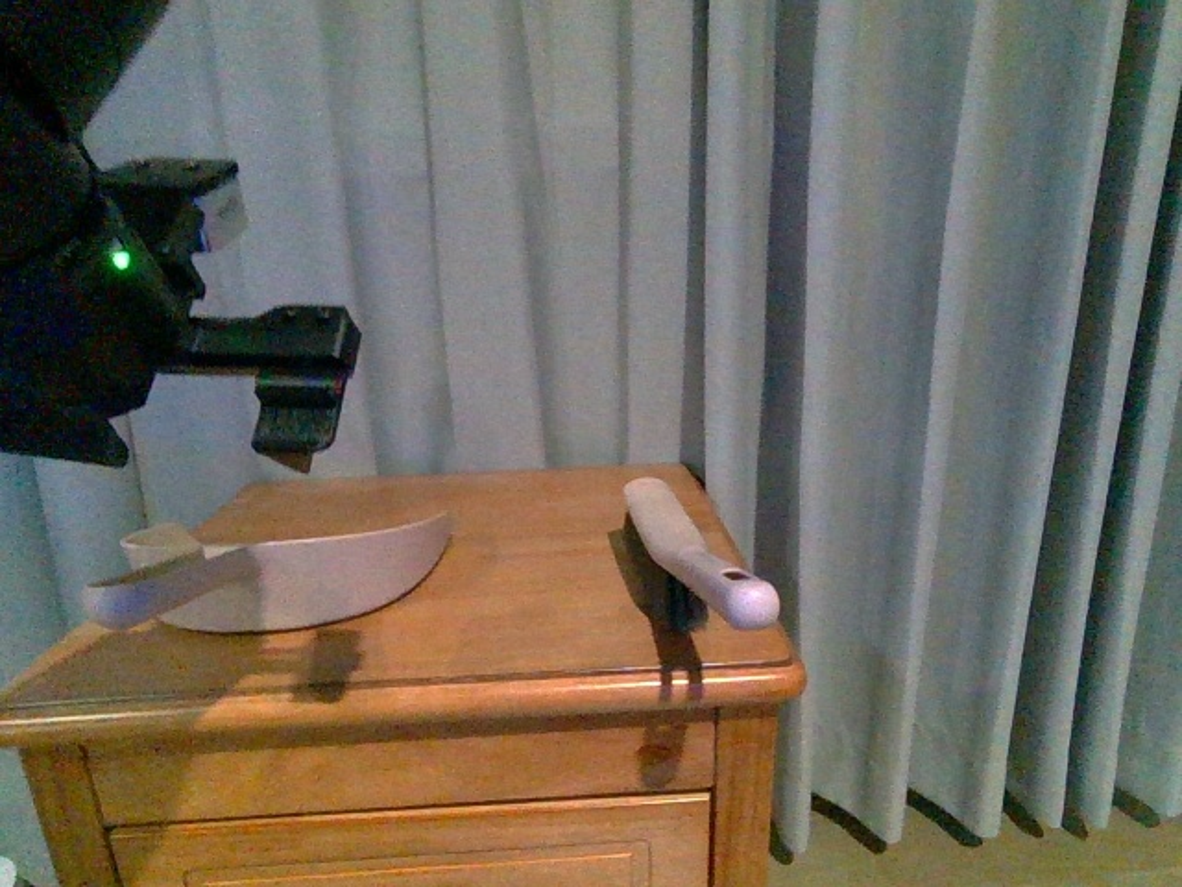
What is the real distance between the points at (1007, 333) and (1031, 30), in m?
0.323
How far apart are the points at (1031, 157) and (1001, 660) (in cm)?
56.1
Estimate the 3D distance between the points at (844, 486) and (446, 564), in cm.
48.1
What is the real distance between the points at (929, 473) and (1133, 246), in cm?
30.8
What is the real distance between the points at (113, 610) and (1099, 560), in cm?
94.9
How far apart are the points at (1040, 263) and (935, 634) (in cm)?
42.5
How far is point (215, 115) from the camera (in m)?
0.736
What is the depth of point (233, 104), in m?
0.737
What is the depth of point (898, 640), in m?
0.847
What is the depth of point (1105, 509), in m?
0.816
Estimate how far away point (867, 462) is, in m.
0.831
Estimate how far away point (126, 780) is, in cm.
43.1
